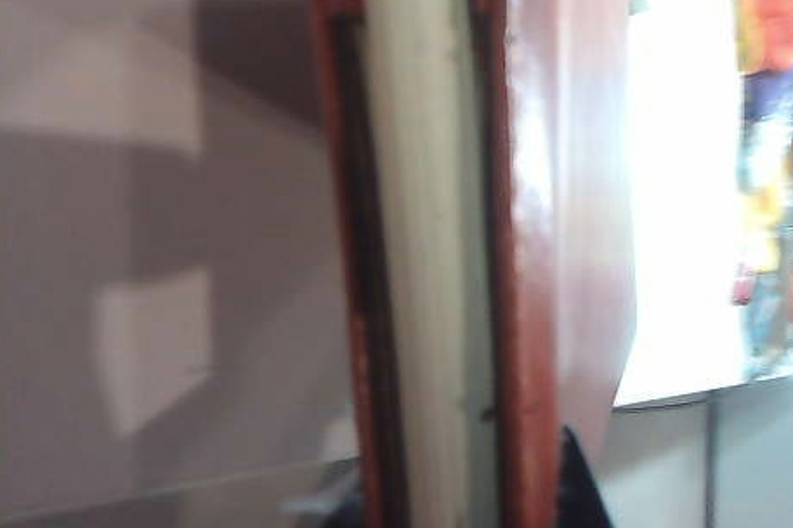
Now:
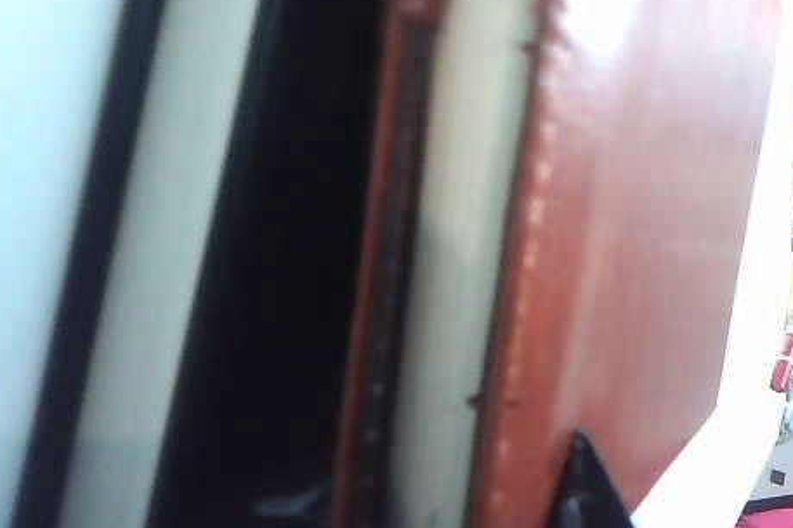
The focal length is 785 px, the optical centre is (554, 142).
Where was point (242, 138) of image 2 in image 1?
out of view
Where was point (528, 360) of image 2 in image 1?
moved
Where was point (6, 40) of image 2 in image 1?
out of view
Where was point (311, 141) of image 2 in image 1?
out of view
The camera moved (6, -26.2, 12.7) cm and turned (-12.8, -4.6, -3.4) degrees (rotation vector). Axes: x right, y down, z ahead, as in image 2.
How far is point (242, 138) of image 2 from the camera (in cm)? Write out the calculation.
Same point in image 1: out of view, so can't triangulate
Depth ≈ 8.6 cm
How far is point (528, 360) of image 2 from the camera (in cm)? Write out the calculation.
Same point in image 1: it moved, so can't triangulate
Depth ≈ 7.9 cm
